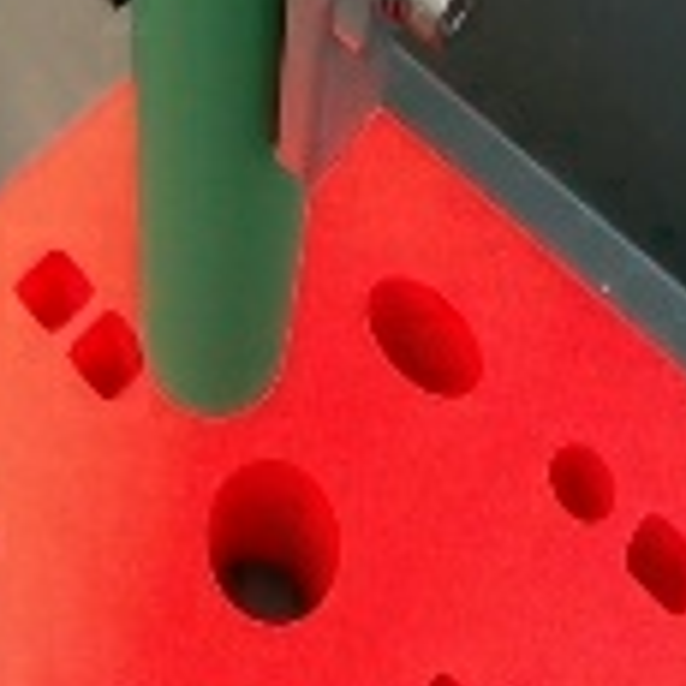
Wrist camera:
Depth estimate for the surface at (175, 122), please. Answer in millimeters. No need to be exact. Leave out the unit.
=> 130
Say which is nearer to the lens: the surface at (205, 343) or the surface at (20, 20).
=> surface at (205, 343)
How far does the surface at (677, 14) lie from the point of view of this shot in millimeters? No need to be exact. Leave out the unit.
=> 331
